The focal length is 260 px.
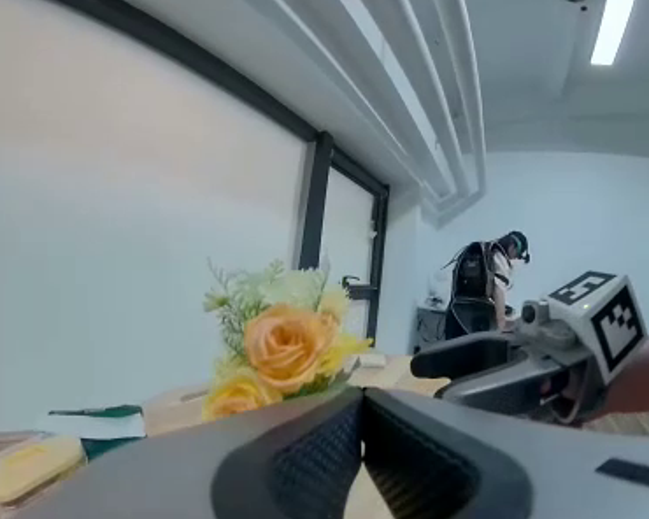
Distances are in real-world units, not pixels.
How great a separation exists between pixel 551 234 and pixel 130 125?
322.4 centimetres

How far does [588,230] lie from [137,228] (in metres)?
3.423

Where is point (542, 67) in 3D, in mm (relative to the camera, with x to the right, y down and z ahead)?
(2163, -1991, 1788)

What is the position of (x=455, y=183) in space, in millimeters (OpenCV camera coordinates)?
(1281, -764, 2361)

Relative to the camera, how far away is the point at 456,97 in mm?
2539

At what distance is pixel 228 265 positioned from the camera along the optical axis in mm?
1069

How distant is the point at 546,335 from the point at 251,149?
118.3 centimetres

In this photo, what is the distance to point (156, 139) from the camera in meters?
0.777

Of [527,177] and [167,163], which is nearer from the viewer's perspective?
[167,163]

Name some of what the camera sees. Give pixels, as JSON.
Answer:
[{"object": "flowers", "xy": [283, 344]}]

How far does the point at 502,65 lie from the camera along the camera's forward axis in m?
2.004

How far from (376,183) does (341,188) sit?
410 mm

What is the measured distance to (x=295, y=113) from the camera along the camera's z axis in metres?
1.195

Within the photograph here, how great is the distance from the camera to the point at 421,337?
2331mm

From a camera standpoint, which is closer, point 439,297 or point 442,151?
point 442,151

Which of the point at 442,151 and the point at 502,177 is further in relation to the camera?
the point at 502,177

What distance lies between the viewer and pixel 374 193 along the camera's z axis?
1.971 meters

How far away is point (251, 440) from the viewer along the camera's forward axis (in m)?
0.073
